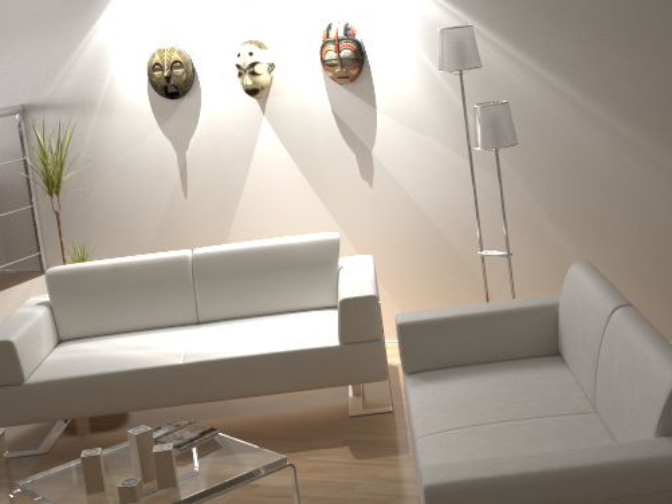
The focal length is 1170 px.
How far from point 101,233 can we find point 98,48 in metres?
1.13

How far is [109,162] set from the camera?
6.99 metres

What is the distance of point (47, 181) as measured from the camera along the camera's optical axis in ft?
21.3

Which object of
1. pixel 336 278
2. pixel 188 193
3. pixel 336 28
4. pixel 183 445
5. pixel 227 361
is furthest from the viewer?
pixel 188 193

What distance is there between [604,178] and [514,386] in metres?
1.84

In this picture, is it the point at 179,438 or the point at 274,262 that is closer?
the point at 179,438

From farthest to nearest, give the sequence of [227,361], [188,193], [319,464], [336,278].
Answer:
1. [188,193]
2. [336,278]
3. [227,361]
4. [319,464]

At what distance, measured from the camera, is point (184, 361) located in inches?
205

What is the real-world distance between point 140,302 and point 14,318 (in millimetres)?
597

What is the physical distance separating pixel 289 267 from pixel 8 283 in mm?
2227

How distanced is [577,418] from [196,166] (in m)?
3.43

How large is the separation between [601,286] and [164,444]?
5.31ft

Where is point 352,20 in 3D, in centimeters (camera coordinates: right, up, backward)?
(8, 122, -611)

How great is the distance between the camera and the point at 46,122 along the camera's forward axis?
713cm

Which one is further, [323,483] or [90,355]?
[90,355]

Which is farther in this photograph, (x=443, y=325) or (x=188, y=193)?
(x=188, y=193)

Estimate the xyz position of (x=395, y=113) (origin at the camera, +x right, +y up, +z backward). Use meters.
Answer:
(0.31, 0.73, -6.12)

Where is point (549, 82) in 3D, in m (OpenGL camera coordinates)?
(1.05, 0.84, -5.74)

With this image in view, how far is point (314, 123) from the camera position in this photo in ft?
20.8

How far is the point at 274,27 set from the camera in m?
6.31

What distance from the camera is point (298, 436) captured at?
17.1ft

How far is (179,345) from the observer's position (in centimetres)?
540

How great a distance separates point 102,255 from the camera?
282 inches
